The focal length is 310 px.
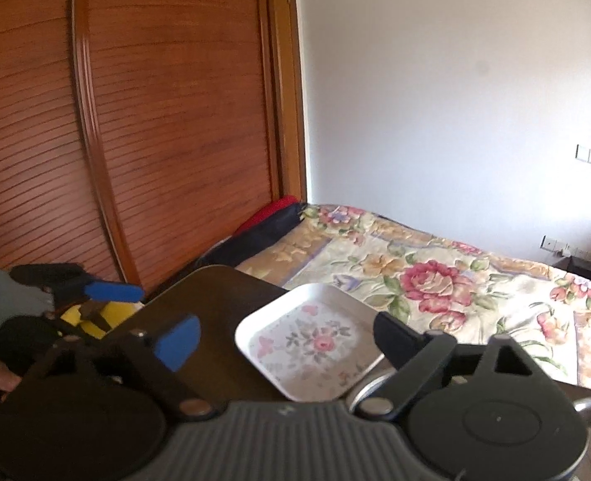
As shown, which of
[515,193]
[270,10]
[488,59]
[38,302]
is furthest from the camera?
[515,193]

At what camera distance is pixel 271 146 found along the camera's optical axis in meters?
1.109

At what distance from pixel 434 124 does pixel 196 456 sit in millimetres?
1824

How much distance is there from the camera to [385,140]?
1749 mm

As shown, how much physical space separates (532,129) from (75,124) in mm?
1912

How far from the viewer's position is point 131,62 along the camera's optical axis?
0.595 metres

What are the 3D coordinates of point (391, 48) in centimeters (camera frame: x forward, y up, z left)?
(145.2, 110.2, -55.3)

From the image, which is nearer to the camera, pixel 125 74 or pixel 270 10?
pixel 125 74

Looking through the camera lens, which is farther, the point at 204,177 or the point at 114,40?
the point at 204,177

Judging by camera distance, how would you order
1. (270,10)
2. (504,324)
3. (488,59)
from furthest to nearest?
(488,59), (270,10), (504,324)

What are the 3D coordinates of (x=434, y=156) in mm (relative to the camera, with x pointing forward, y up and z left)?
(1609, 492, -810)

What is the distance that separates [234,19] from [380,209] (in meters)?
1.507

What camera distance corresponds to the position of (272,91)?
1.018m

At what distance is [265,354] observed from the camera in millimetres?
299

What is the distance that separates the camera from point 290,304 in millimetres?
353

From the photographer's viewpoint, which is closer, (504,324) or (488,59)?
(504,324)

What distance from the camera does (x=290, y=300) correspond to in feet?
1.159

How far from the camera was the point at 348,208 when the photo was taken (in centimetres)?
131.1

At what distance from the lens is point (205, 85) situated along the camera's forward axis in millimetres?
806

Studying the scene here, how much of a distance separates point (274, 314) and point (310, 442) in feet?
0.984

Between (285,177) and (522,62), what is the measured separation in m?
1.397

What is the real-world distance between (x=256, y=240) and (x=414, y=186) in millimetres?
1179

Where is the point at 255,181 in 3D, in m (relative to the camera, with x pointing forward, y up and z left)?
(1.109, 0.219, 0.146)
